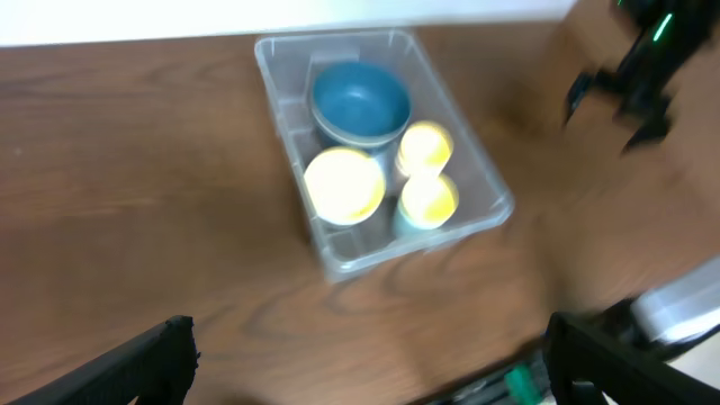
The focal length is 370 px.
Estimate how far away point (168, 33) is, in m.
0.678
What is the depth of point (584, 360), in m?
0.073
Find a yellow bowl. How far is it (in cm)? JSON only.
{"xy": [343, 173], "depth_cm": 57.7}
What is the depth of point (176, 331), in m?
0.086
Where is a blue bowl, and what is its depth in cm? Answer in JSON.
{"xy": [361, 97], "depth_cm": 66.5}
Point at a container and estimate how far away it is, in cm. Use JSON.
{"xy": [296, 56], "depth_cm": 59.3}
